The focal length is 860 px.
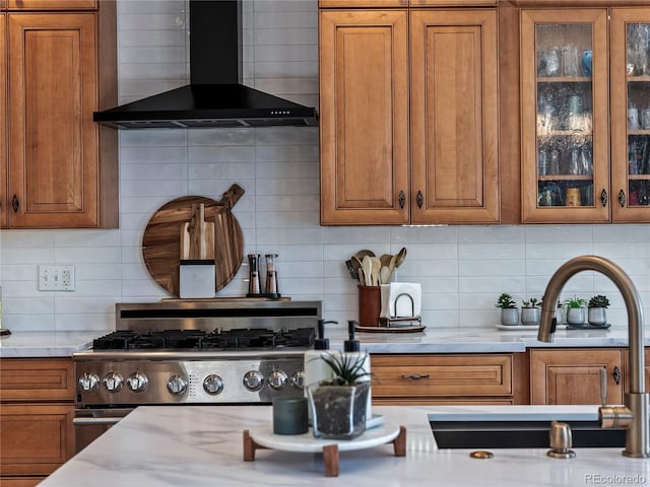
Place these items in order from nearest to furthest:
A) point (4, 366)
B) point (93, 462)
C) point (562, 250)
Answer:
point (93, 462)
point (4, 366)
point (562, 250)

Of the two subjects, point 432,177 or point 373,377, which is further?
point 432,177

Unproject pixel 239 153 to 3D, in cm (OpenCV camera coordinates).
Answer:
(-42, -44, 419)

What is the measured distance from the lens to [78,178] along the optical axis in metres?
3.86

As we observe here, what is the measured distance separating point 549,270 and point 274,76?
1627 mm

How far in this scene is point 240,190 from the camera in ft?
13.7

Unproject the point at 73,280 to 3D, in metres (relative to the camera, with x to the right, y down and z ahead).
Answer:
(-1.23, 0.18, 4.20)

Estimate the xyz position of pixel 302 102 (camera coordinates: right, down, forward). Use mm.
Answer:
(-111, -682, 4176)

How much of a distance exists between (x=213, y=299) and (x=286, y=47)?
4.18 ft

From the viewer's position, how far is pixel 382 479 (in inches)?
61.4

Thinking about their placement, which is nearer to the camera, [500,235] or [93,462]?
[93,462]

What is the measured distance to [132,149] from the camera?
4207 mm

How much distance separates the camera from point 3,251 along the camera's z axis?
4211 mm

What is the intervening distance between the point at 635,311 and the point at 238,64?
8.99ft

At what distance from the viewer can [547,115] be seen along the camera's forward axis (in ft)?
12.5

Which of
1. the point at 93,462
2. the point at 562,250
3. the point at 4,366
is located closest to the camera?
the point at 93,462

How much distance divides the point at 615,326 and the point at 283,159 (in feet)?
5.83

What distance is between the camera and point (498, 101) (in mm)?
3773

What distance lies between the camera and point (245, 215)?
13.8 feet

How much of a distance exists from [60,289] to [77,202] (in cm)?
57

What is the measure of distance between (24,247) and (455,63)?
2237mm

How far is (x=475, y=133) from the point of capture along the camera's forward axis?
3.77 meters
